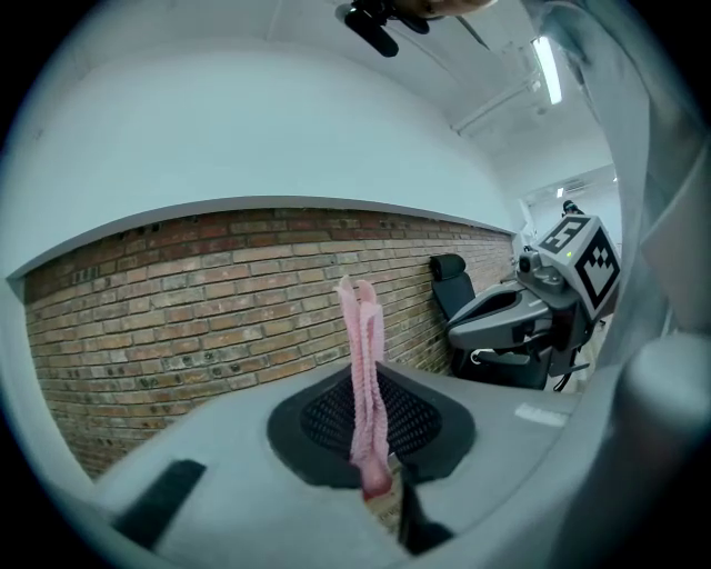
Q1. Let me know whether the surface at (454, 325) is farther from the camera than 0.1 m. Reply YES or NO.
A1. YES

Q2. The surface at (313, 142) and the surface at (259, 166): distance, in m?
A2. approx. 0.277 m

Q3. Which would the camera see as farther away: the surface at (228, 241) or the surface at (463, 163)?
A3. the surface at (463, 163)

Q4. Estimate the distance between the camera and the surface at (313, 142). Measure in m.
A4. approx. 0.605 m

Q5. What's the z-distance of the surface at (259, 166) from the camera, in m?
A5. approx. 0.493 m

Q6. Could you estimate how far the surface at (302, 141) is from the camera, in m?
A6. approx. 0.580 m

Q7. Find the distance between the surface at (487, 191) and the camera. Measure in m.
A7. approx. 1.647 m

